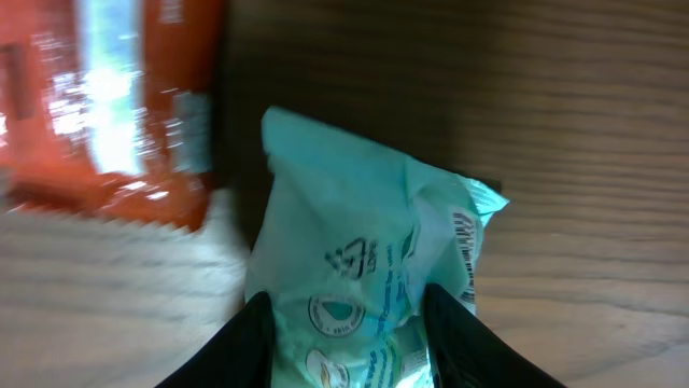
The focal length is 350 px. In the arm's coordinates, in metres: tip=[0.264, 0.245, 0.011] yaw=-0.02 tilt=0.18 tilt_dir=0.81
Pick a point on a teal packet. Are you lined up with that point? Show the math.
Teal packet: pixel (377, 220)
Going straight down, the gripper lands at: (340, 320)
Offset right in the image ≈ 0.008 m
Offset up in the image ≈ 0.030 m
Image right, in the arm's axes = (cos(yaw), sin(yaw)) = (cos(-0.02), sin(-0.02)) = (1.000, -0.020)
Image up, in the arm's axes = (-sin(yaw), cos(yaw)) = (0.020, 1.000)
Move = offset right · image right + offset up · image up = 0.008 · (1.000, -0.020) + 0.030 · (0.020, 1.000) = (0.009, 0.030) m
Target = tip + move = (0.264, 0.245) + (0.009, 0.030) = (0.273, 0.275) m
Distance to move = √(0.009² + 0.030²) = 0.031 m
Lined up (within 0.02 m)? 0.031 ≥ 0.02, so no
